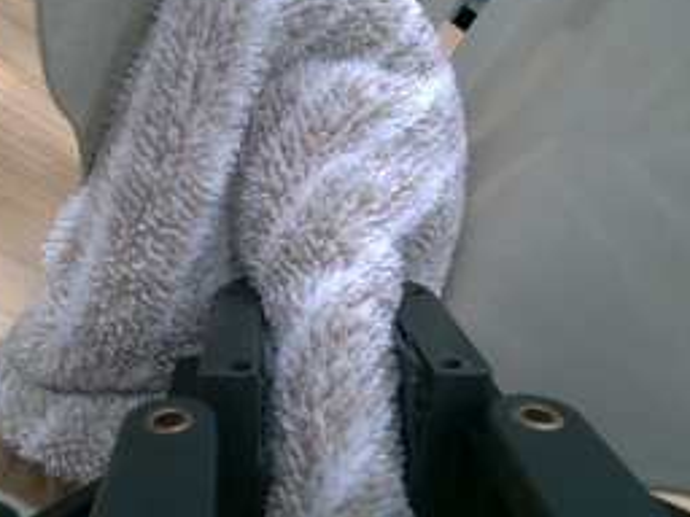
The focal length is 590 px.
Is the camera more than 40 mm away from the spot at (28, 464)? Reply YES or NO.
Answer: YES
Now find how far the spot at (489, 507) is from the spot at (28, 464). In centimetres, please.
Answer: 7.7 cm
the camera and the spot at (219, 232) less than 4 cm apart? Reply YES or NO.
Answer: NO
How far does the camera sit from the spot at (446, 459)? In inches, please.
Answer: 3.0 in
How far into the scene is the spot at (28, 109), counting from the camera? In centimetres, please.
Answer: 18.0 cm
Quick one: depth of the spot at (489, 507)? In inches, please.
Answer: 2.8 in
